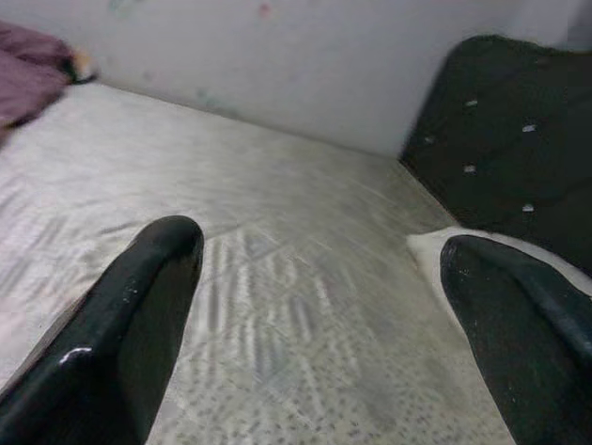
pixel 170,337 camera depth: 84 mm
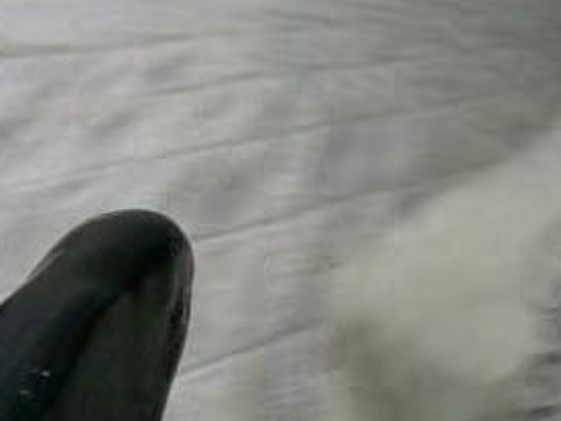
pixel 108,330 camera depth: 78 mm
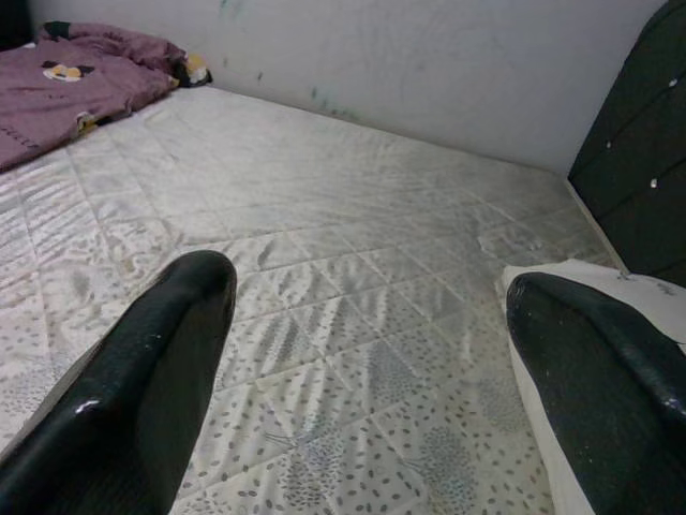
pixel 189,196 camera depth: 831 mm
